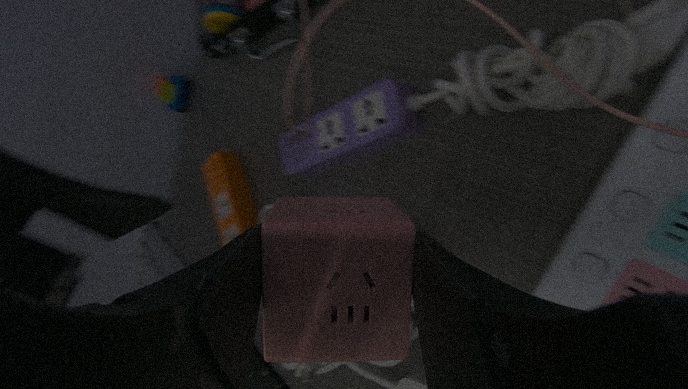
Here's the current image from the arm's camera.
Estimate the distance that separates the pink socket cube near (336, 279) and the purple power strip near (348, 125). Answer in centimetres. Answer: 22.3cm
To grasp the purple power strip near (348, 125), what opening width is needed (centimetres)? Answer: 5.6cm
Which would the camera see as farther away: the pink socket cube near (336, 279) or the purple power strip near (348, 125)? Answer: the purple power strip
